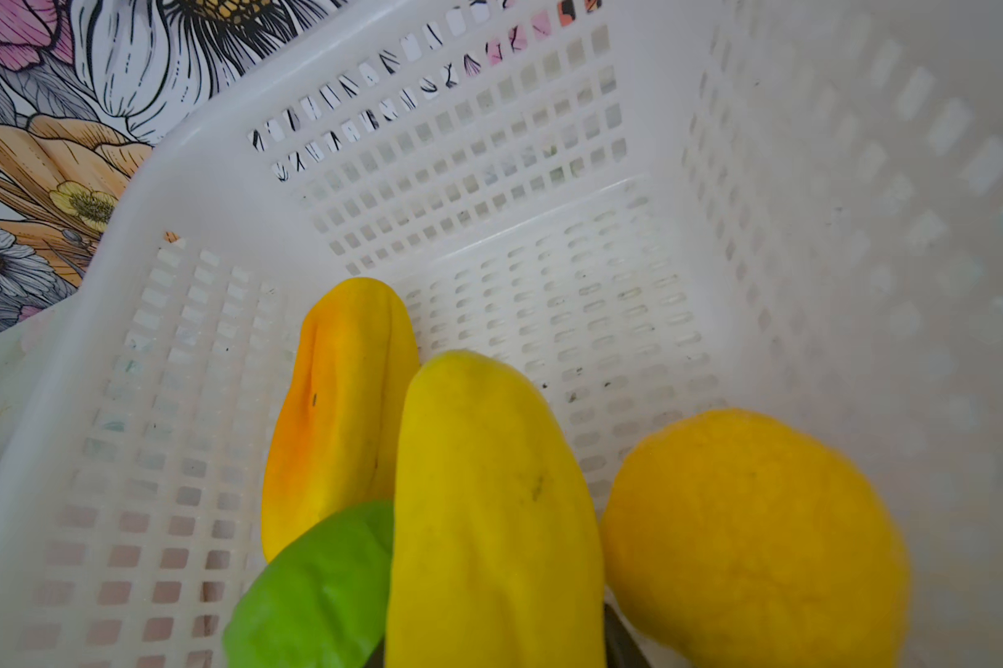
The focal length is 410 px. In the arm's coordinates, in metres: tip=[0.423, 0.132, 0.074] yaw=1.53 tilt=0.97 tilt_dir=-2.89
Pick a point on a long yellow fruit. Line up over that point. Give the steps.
Long yellow fruit: at (486, 512)
Spot straight below the gripper: (499, 628)
Error right in the image ≈ 0.012 m, ignoring height (the point only appears left of the landing spot because of the viewpoint)
Error up in the image ≈ 0.018 m
Image right, in the arm's axes = (cos(yaw), sin(yaw)) = (cos(1.53), sin(1.53)) = (0.041, 0.999)
Image up, in the arm's axes = (-sin(yaw), cos(yaw)) = (-0.999, 0.041)
Move = error right × image right + error up × image up = 0.012 × (0.041, 0.999) + 0.018 × (-0.999, 0.041) = (-0.017, 0.013) m
Target = tip + move = (0.423, 0.132) + (-0.017, 0.013) = (0.406, 0.145) m
Length of the move = √((-0.017)² + 0.013²) = 0.021 m
Already lined up (within 0.02 m)? 0.021 ≥ 0.02, so no
